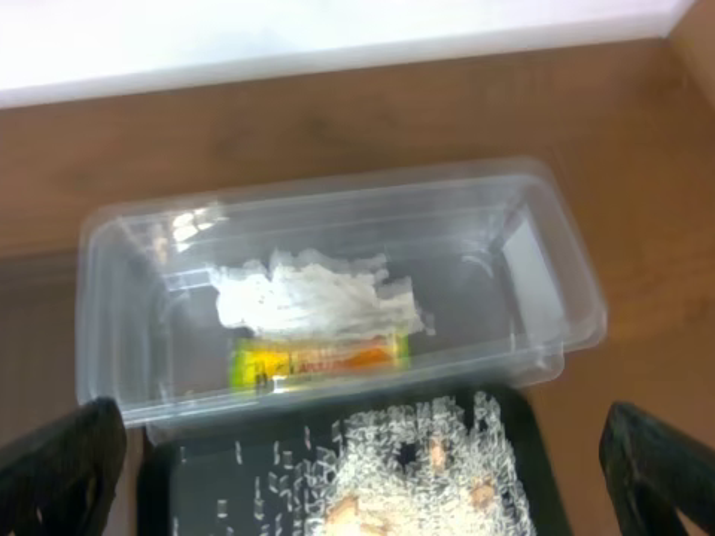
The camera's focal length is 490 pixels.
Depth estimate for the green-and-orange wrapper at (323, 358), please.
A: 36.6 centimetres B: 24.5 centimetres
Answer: A
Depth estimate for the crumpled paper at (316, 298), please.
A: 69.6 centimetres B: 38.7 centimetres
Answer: B
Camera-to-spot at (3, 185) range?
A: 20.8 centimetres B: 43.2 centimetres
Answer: B
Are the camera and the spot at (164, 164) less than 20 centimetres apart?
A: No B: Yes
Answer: A
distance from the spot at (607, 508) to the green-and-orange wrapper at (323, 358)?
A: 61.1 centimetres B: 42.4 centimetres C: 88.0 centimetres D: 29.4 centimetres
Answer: D
